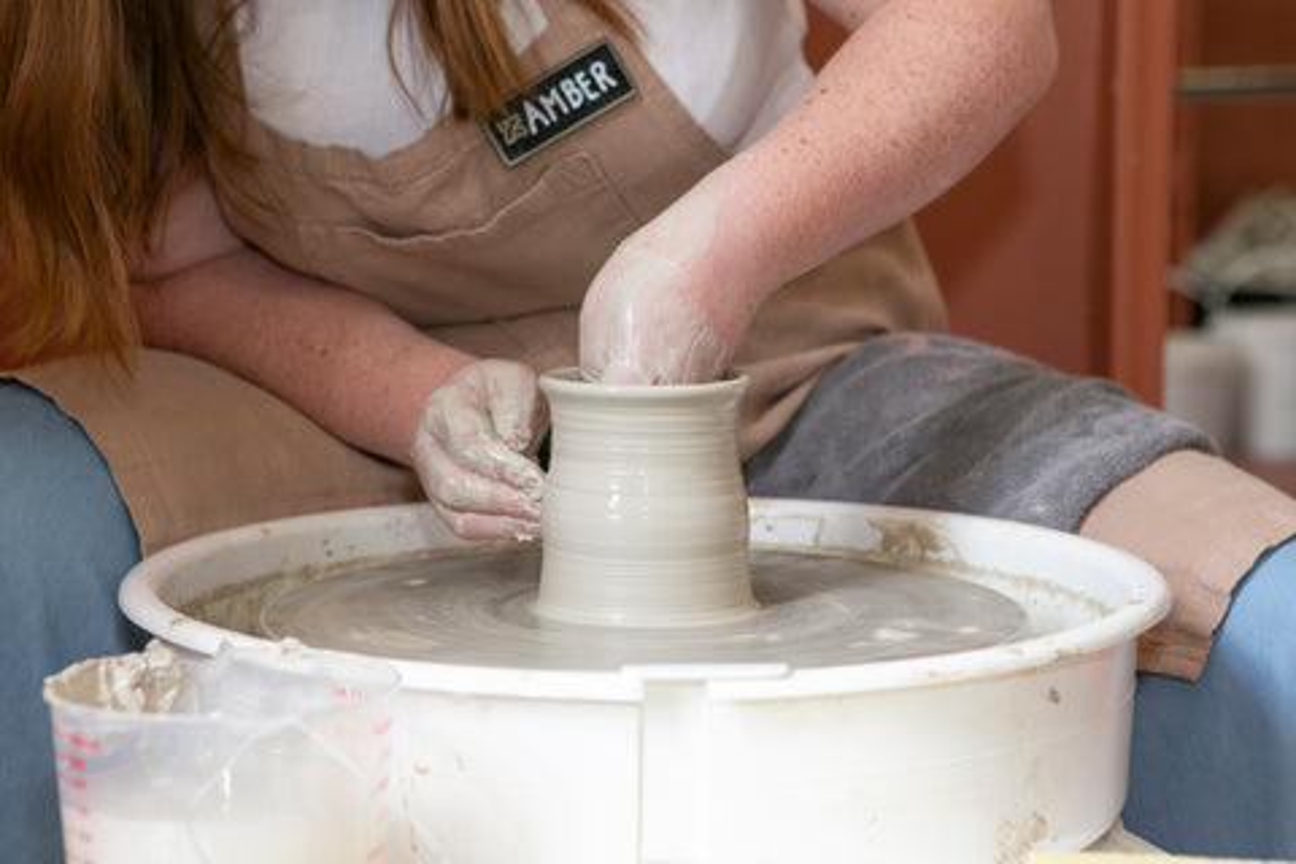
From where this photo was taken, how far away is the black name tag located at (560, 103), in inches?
46.7 inches.

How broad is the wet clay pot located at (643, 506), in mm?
100 millimetres.

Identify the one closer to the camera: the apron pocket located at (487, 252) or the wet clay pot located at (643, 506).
The wet clay pot.

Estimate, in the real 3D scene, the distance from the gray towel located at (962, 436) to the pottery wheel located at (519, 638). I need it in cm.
27.8 centimetres.

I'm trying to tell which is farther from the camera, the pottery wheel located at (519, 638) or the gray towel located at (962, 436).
The gray towel.

